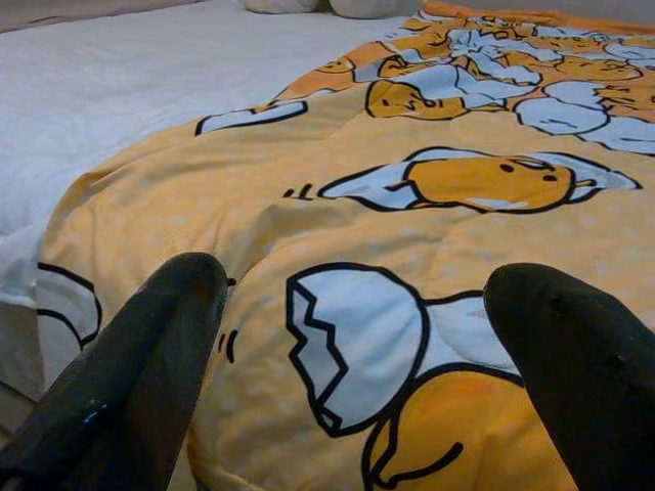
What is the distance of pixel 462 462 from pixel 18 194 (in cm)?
46.9

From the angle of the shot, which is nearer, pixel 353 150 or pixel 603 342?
pixel 603 342

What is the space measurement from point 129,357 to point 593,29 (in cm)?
127.6

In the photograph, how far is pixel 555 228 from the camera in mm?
314

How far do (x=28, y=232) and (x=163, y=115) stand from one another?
0.817 ft

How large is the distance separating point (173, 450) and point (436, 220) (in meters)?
0.280

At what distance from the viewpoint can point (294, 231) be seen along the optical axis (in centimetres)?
31.6

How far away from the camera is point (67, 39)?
3.088ft

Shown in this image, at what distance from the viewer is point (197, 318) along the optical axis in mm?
84

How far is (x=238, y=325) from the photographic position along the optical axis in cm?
29.0

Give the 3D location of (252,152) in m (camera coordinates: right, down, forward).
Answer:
(-0.073, -0.087, 0.410)

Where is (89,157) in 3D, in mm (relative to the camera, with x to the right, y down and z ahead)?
(-267, -95, 468)

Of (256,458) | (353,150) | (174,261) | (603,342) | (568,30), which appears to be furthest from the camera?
(568,30)

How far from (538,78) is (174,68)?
0.629 metres

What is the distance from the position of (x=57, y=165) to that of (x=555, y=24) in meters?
1.150

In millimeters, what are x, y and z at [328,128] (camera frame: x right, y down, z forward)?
(3, -127, 467)

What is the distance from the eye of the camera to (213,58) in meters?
0.804

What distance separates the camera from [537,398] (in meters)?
0.085

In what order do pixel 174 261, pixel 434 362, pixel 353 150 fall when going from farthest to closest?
pixel 353 150, pixel 434 362, pixel 174 261

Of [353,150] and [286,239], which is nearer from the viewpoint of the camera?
[286,239]

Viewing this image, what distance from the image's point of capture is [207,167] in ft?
1.283

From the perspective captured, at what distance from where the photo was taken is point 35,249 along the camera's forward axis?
1.242ft

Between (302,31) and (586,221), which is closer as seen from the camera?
(586,221)
